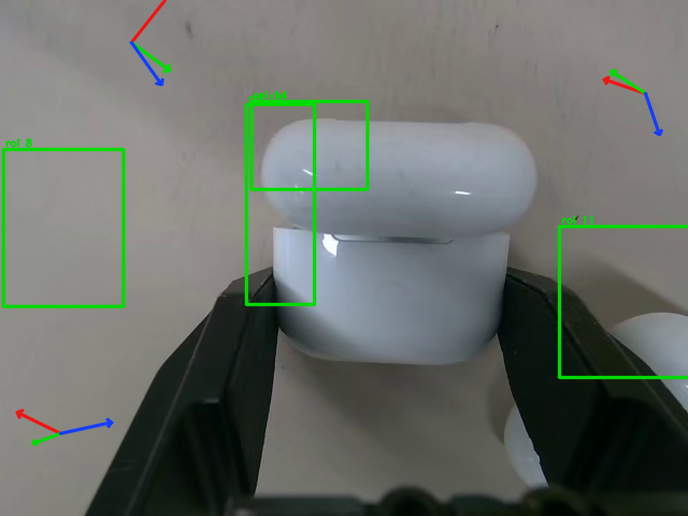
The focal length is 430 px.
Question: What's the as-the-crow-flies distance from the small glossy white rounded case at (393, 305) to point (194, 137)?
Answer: Looks like 6.0cm.

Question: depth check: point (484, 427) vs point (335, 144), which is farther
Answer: Point (484, 427), it's more distant.

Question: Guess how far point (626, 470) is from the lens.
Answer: About 6.4cm from the camera.

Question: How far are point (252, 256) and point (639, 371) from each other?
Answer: roughly 7.5cm

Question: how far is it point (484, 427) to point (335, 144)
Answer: Approximately 6.9cm.

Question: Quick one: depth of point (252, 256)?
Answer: Maybe 9.6cm.

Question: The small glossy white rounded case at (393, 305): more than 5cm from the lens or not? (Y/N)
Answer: Y

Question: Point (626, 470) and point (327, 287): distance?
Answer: 5.7cm

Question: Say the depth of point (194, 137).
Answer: I'd say 9.8cm.

